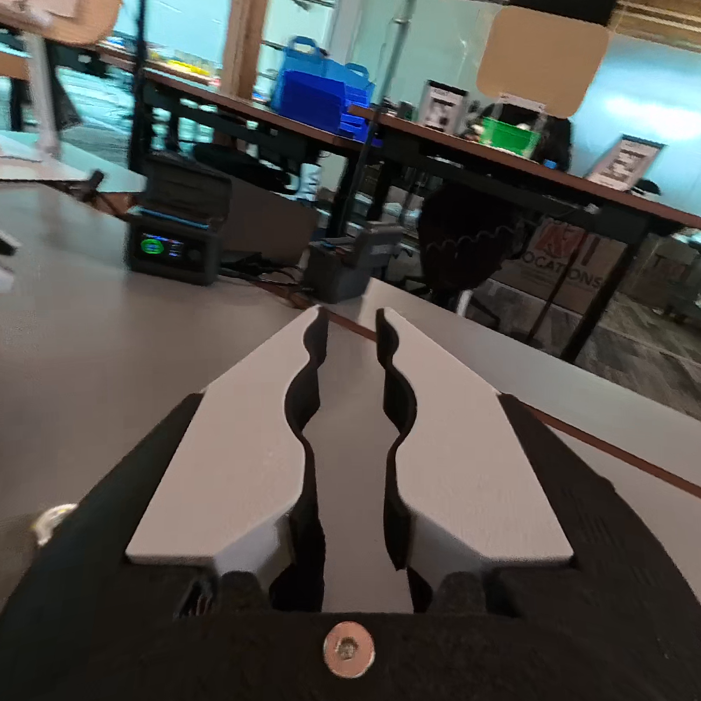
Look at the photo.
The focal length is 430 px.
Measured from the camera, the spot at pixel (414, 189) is 259.7 cm away.
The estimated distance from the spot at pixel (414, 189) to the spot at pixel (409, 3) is 127.9 cm.
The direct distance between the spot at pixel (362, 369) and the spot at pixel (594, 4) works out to 142.4 cm.
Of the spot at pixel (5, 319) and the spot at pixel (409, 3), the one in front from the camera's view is the spot at pixel (5, 319).
